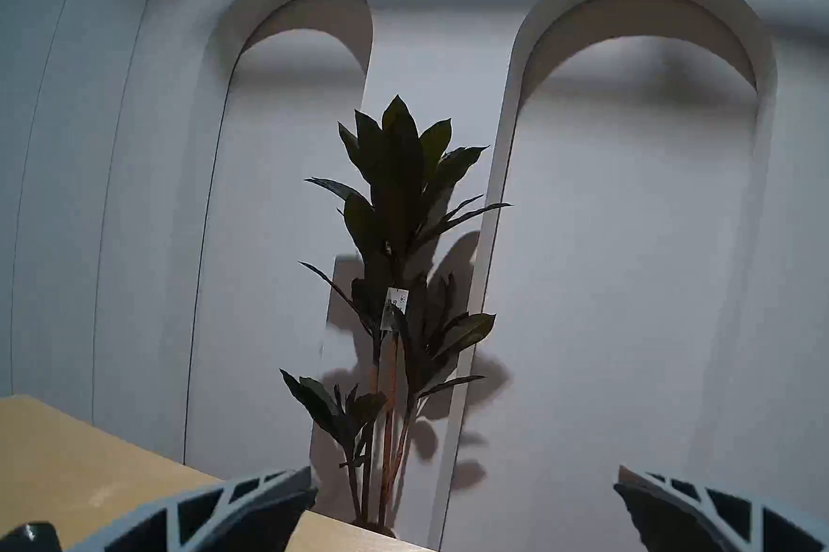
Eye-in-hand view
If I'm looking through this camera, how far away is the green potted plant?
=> 139.7 cm
